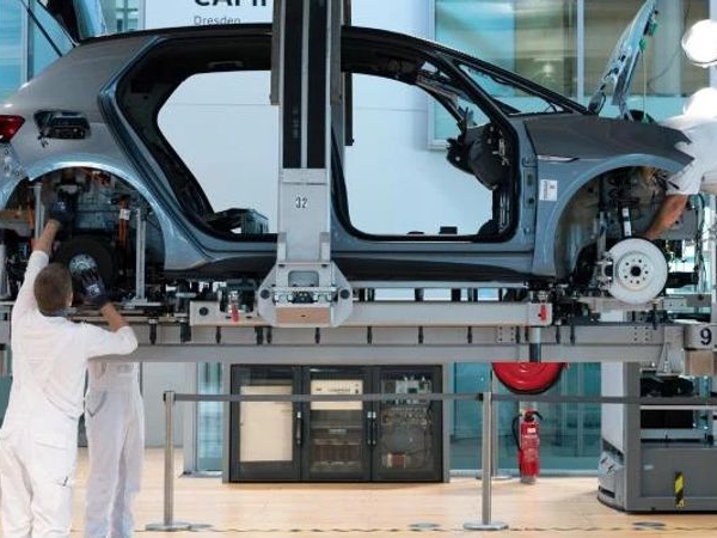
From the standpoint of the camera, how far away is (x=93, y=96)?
4.98 metres

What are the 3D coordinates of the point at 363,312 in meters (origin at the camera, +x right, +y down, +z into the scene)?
(0.02, 0.19, 4.89)

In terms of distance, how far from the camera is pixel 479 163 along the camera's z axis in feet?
18.1

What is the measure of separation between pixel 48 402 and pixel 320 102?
5.96 feet

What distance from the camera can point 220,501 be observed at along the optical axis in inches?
361

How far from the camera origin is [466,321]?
494cm

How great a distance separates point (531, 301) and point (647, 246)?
1.81 feet

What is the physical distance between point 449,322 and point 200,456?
6.58m

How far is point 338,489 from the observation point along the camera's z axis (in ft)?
32.3

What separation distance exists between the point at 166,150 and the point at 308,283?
123 centimetres

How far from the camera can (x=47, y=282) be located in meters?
4.67

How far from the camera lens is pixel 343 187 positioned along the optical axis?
5.14m

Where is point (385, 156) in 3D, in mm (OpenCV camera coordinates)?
(244, -1031, 10377)

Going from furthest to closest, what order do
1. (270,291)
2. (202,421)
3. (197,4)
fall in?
(202,421) → (197,4) → (270,291)

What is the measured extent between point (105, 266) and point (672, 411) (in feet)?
18.3

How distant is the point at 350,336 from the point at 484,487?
3391mm

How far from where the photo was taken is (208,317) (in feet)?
16.0

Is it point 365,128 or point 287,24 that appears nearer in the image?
point 287,24

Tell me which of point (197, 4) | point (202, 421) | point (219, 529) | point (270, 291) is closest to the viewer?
point (270, 291)

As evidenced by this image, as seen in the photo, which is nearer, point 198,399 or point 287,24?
point 287,24

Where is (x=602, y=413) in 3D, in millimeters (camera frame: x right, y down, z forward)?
(2065, 1218, 9692)

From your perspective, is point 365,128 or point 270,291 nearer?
point 270,291

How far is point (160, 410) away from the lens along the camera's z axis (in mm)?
13013
